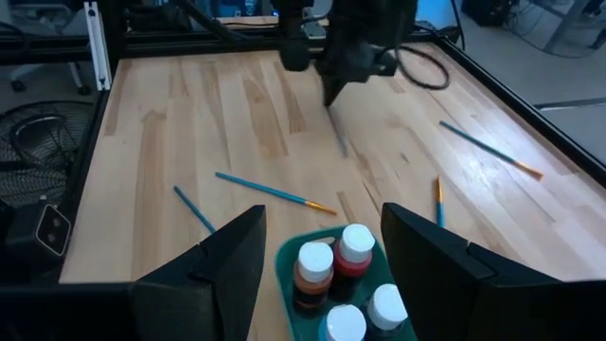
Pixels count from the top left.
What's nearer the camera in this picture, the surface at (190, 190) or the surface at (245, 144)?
Looks like the surface at (190, 190).

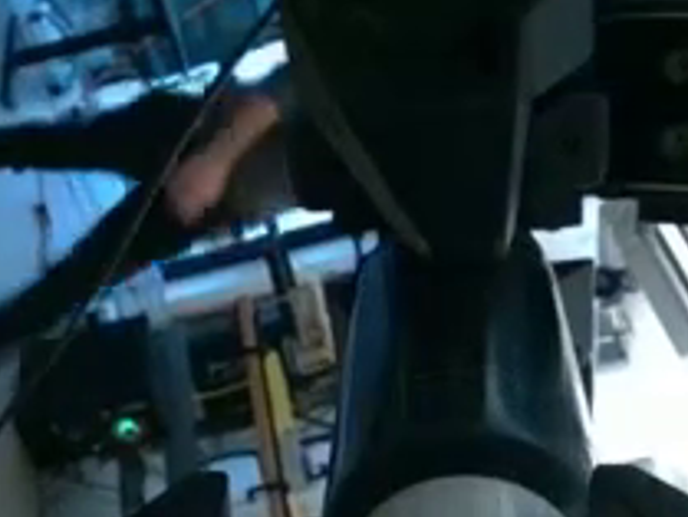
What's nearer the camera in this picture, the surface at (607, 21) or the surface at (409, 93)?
Looks like the surface at (409, 93).

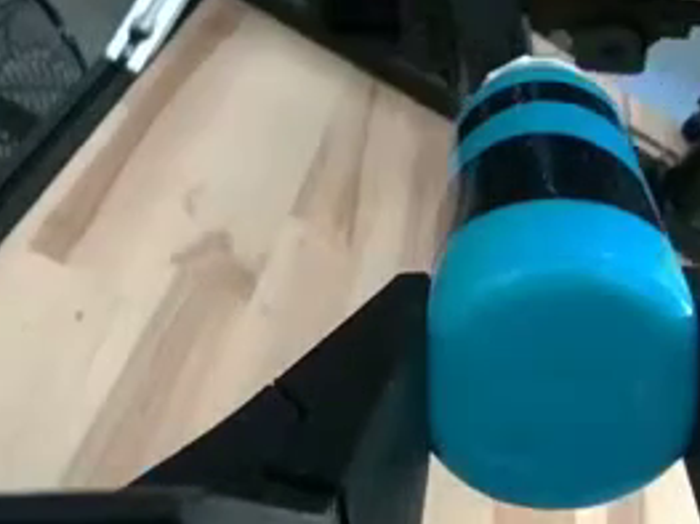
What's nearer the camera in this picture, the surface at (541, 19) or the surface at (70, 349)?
Looks like the surface at (541, 19).

